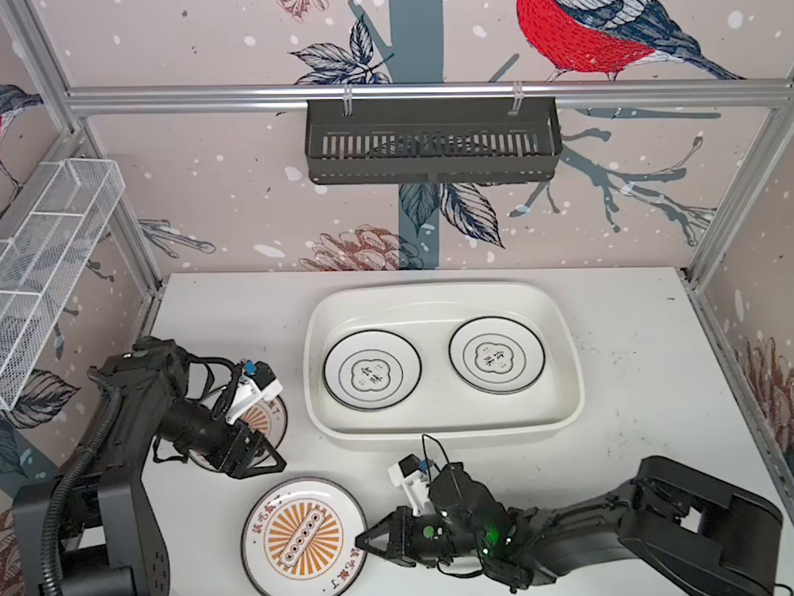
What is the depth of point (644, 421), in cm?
101.2
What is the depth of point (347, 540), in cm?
82.6
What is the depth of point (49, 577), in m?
0.40
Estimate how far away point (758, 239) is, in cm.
106.5
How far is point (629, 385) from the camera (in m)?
1.07
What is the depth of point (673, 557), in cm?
47.3
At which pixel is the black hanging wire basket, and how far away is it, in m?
(391, 140), 1.081 m
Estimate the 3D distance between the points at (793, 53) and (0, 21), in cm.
120.3
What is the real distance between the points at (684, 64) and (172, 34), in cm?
81.9
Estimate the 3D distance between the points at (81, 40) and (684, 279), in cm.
122.7
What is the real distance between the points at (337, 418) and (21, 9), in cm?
77.8
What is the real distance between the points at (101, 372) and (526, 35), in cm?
78.5
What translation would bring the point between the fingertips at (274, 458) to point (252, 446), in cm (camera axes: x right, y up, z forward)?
-1.0, 3.5, -8.4
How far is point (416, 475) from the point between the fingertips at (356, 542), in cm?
12.9
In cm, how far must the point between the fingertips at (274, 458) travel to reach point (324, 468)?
14.7
